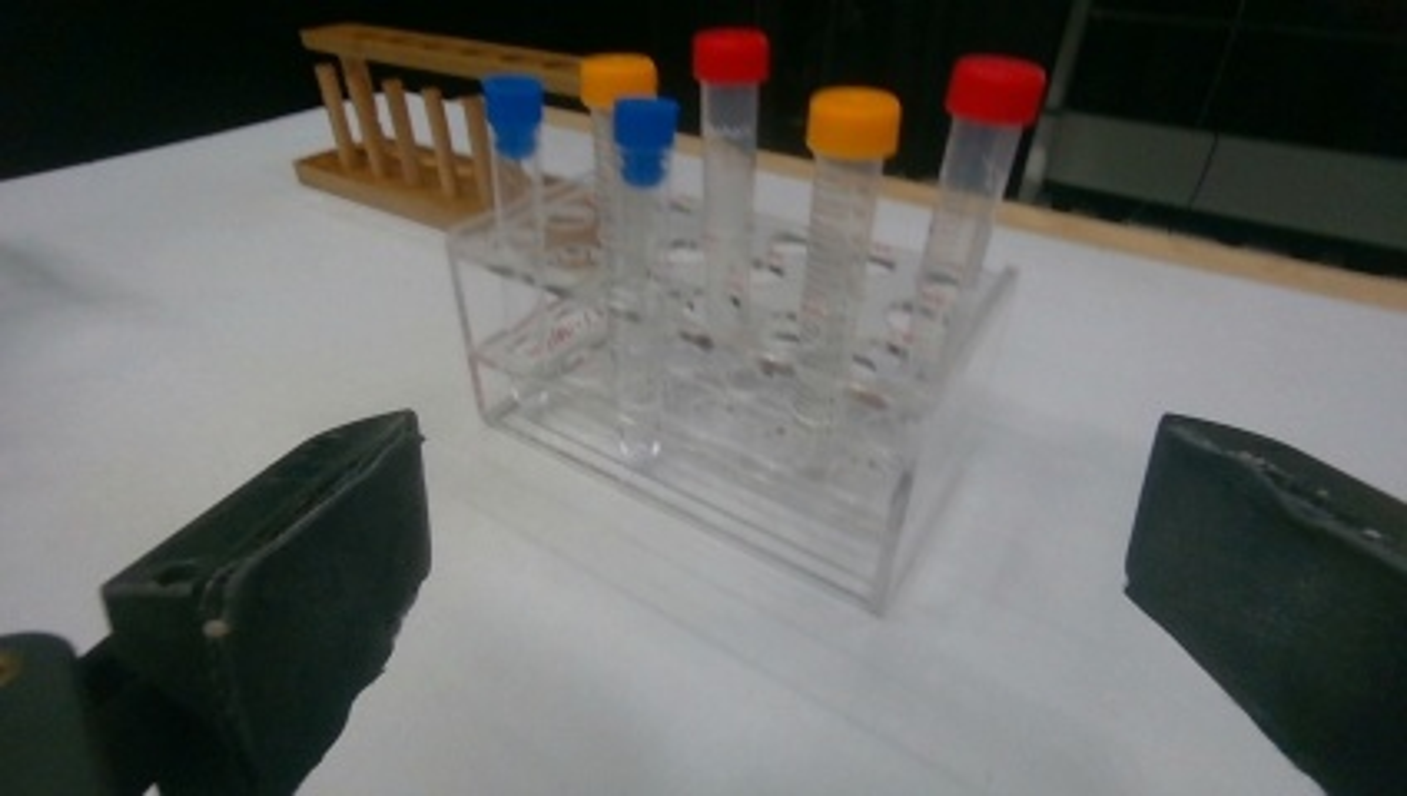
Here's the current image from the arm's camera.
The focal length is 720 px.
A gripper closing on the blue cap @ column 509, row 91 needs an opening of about 0.014 metres.
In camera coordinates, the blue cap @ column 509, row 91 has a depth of 0.192 metres.
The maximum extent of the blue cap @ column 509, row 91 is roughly 0.022 metres.
